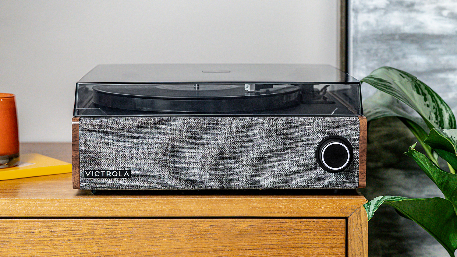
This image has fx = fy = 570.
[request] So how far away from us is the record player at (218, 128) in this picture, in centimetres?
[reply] 76.0 centimetres
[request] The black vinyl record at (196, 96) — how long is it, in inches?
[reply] 11.1 inches
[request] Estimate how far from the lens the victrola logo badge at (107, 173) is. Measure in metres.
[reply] 0.764 metres
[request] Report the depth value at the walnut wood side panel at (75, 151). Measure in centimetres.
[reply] 75.9 centimetres
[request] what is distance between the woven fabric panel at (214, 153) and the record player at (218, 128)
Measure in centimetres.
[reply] 3.4 centimetres
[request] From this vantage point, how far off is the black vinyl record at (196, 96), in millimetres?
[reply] 778 millimetres
